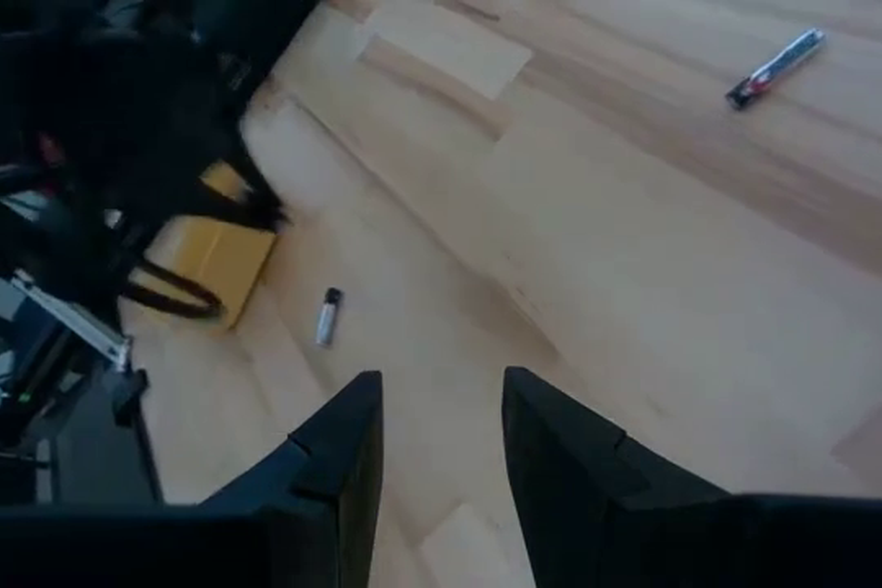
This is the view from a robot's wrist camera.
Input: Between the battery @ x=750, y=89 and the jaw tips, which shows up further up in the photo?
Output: The battery @ x=750, y=89.
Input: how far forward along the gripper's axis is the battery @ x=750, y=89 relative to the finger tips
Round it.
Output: About 18 cm.
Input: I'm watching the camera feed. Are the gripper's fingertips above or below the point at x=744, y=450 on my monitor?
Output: Above.
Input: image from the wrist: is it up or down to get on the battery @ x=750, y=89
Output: Up.
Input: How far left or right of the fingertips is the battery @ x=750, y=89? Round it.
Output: Right 17 cm.
